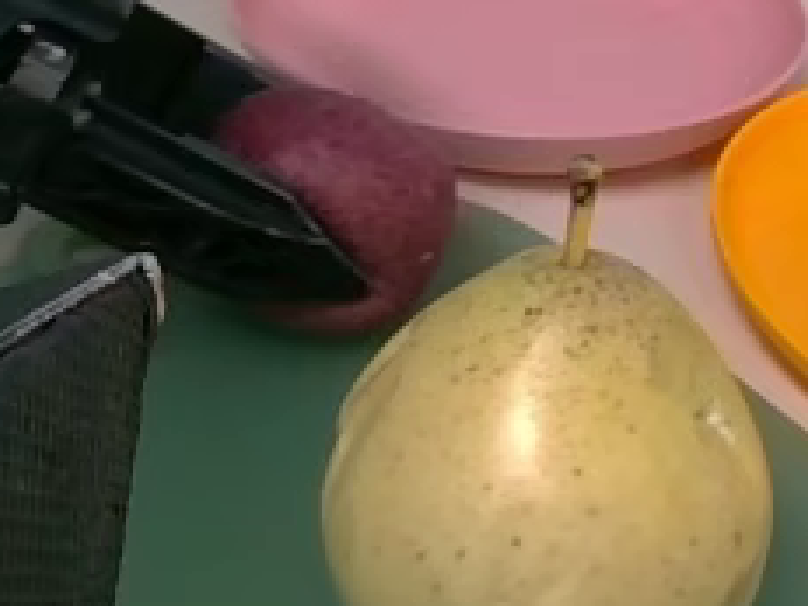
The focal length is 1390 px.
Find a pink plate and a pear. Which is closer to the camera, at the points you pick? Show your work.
Pink plate: at (540, 26), depth: about 48.6 cm
Pear: at (547, 474), depth: about 20.3 cm
Compare the depths: 20.3 < 48.6
Answer: pear
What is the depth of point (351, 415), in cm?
22.3
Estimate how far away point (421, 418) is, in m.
0.209
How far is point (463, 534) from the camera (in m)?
0.203
